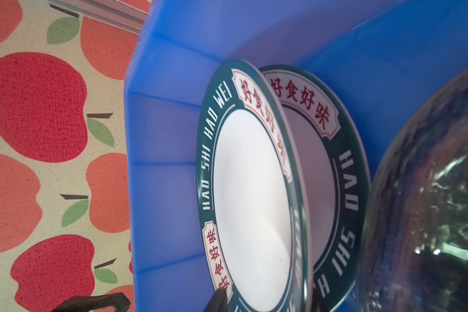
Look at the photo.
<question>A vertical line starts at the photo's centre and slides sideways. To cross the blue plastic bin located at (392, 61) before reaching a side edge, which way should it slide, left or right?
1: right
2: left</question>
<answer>1</answer>
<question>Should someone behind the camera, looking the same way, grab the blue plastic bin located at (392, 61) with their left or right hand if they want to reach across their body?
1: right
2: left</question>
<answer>2</answer>
